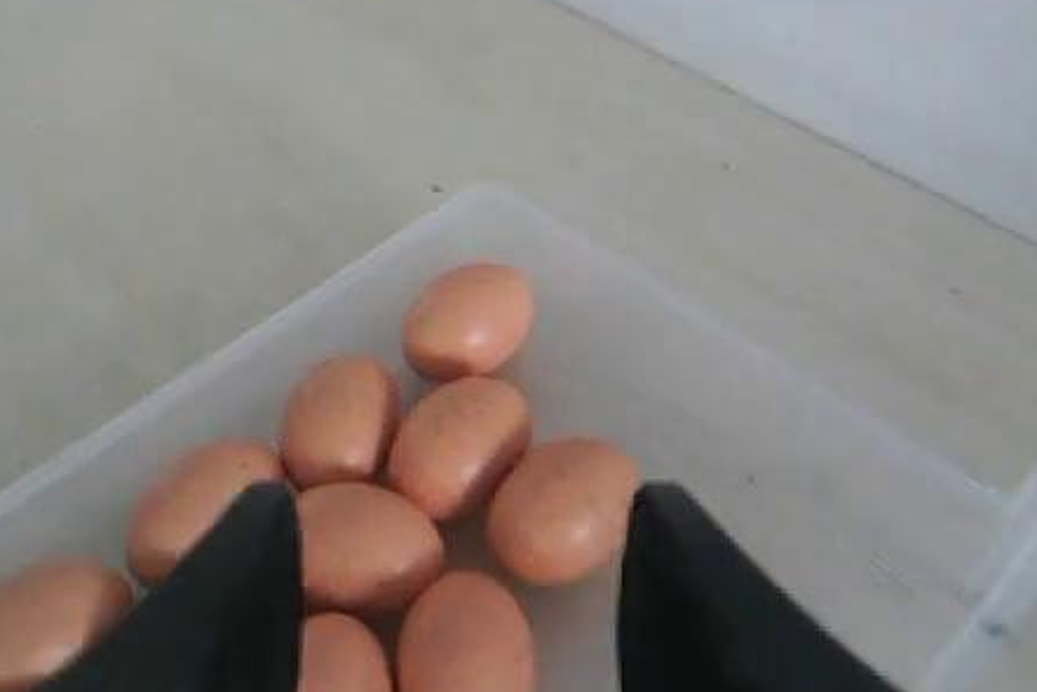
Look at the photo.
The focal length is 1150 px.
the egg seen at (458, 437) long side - 5.5 centimeters
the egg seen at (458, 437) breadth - 3.9 centimeters
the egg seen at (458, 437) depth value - 39.3 centimeters
